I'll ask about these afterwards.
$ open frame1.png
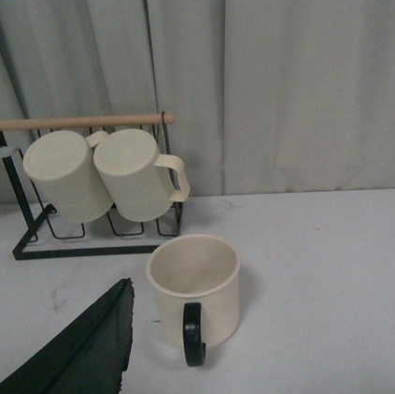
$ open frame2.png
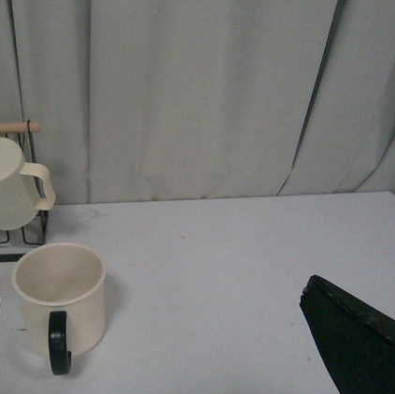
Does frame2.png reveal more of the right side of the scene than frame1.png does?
yes
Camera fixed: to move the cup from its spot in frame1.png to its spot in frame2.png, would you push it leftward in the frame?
yes
